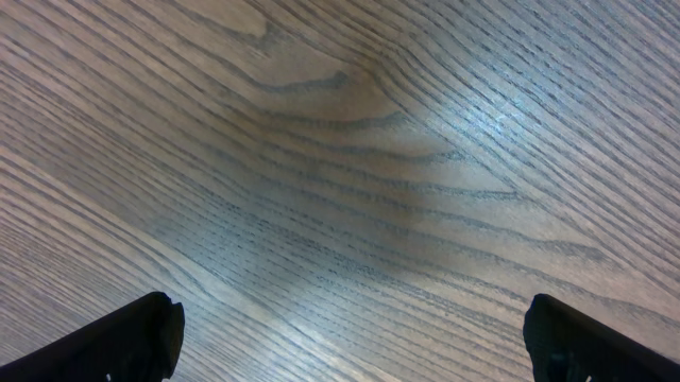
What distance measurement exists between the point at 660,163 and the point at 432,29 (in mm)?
115

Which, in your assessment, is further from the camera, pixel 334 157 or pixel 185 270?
pixel 185 270

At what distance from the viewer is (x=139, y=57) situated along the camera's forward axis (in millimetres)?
154

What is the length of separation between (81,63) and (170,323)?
0.440 feet

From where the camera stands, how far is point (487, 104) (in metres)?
0.148

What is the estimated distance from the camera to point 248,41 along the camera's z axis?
149 millimetres

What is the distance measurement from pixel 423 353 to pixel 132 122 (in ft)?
0.621

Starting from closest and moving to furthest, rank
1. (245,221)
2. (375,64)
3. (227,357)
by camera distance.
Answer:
(375,64) → (245,221) → (227,357)

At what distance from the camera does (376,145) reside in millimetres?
156

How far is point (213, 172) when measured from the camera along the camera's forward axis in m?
0.166

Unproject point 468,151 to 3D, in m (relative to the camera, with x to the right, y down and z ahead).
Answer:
(0.056, -0.018, 0.154)

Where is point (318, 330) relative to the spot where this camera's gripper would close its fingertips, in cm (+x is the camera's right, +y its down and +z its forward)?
(-1.2, 4.2, 9.2)

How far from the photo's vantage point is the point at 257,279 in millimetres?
181

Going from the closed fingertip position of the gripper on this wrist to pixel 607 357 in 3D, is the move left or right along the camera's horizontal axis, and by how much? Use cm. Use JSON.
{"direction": "right", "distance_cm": 5.1}

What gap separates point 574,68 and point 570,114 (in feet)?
0.061

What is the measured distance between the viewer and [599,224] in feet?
0.519

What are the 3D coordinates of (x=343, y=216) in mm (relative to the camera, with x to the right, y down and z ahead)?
(1, 12, 167)

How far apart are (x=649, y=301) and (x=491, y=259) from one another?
0.080 meters

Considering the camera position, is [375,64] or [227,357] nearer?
[375,64]

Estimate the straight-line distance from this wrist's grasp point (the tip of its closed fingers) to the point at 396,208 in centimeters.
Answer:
7.8

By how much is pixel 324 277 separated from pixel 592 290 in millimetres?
132

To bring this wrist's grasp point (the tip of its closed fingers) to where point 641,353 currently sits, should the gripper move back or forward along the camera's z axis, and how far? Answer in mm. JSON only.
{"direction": "back", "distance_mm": 32}

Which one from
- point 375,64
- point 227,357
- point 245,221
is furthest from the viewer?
point 227,357

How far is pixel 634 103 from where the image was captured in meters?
0.143

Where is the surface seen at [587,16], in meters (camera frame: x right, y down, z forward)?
(0.097, -0.070, 0.135)

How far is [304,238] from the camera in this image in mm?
172
